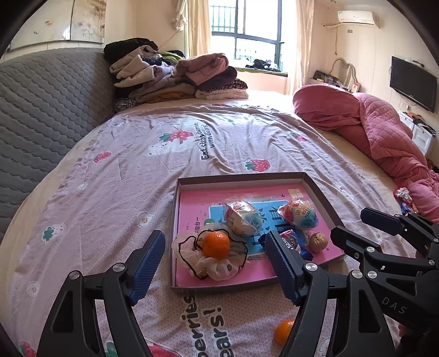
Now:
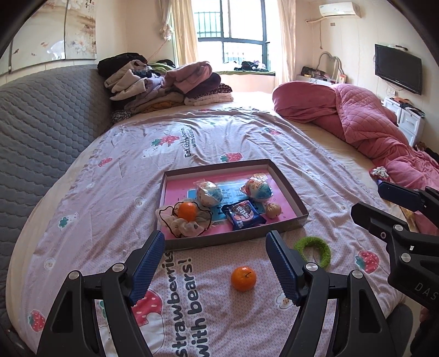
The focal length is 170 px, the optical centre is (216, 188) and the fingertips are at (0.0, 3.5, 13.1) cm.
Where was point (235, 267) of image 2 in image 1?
[278, 317]
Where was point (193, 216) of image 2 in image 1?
[225, 252]
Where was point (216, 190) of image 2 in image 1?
[254, 215]
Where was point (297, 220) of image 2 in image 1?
[343, 256]
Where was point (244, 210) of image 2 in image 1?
[288, 243]
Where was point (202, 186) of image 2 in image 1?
[235, 208]
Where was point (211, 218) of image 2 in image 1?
[247, 253]
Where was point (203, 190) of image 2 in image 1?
[239, 215]
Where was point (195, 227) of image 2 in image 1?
[229, 268]
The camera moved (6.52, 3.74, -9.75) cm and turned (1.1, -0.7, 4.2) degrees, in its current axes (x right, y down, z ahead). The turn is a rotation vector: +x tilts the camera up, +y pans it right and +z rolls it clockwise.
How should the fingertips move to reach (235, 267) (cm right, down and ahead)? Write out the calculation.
Same point in image 1: (278, 317)
Lens distortion: too large to triangulate
Estimated depth ≈ 25.9 cm
Right of the camera ≈ 3.0 cm
Down from the camera ≈ 13.0 cm
From the fingertips = (right, down, depth) - fingertips = (3.0, 13.0, 25.9) - (0.0, 3.5, 13.1) = (3.0, 9.5, 12.8) cm
If I closed now, would that point be between the fingertips? no
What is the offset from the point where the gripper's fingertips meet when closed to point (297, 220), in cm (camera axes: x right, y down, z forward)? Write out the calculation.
Same point in image 1: (343, 256)
Lens distortion: too large to triangulate
Estimated depth ≈ 30.0 cm
Right of the camera ≈ 15.6 cm
Down from the camera ≈ 6.3 cm
From the fingertips = (right, down, depth) - fingertips = (15.6, 6.3, 30.0) - (0.0, 3.5, 13.1) = (15.6, 2.8, 16.9) cm
If I closed now, would that point be between the fingertips? no
